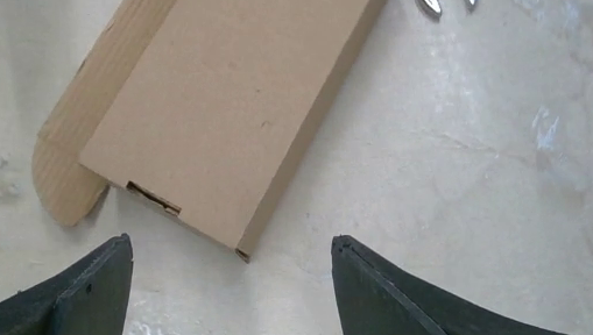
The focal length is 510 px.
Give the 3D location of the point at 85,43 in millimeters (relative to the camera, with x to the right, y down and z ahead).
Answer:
(-138, -81, 313)

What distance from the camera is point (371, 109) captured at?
0.946ft

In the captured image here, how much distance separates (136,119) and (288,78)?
0.076 meters

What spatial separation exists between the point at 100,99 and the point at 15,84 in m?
0.079

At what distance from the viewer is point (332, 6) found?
0.816ft

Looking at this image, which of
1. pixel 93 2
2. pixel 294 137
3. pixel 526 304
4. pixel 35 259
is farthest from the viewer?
pixel 93 2

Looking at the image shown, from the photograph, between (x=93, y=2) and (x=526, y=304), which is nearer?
(x=526, y=304)

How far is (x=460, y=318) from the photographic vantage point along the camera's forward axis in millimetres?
87

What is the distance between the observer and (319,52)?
243 mm

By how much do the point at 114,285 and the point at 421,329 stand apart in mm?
75

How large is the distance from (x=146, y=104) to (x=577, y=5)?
0.801 ft

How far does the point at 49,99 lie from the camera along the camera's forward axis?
0.305 metres

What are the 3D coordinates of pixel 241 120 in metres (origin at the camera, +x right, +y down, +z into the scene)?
(-0.026, -0.022, 0.236)

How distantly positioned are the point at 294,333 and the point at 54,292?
0.183 m

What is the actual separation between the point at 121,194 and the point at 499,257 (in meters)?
0.204

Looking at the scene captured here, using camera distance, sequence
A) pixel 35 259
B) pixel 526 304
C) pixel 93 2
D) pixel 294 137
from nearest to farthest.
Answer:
pixel 294 137 → pixel 526 304 → pixel 35 259 → pixel 93 2

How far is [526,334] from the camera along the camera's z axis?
77 millimetres

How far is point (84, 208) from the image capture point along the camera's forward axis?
0.893 feet

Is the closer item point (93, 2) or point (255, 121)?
point (255, 121)

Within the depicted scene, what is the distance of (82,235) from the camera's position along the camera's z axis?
280 mm

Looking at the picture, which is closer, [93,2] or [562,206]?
[562,206]

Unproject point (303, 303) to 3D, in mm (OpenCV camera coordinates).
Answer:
(3, 69, 264)

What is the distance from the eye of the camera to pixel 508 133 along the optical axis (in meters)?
0.280
